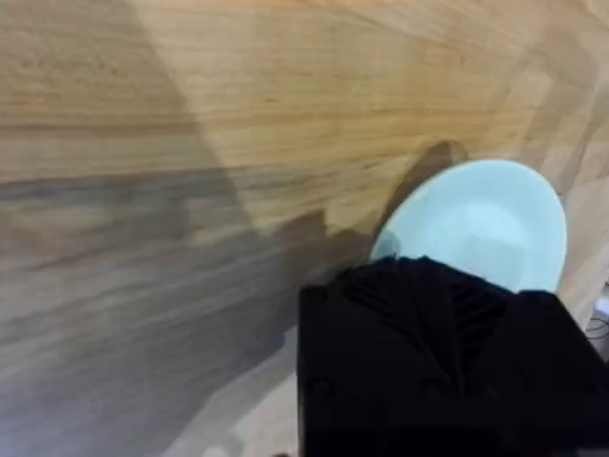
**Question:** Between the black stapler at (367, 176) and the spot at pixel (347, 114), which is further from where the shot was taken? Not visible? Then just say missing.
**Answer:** missing

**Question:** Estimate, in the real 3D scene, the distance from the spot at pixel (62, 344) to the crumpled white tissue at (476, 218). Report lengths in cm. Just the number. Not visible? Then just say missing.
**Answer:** missing

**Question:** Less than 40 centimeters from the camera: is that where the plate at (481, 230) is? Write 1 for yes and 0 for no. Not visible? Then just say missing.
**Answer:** 1

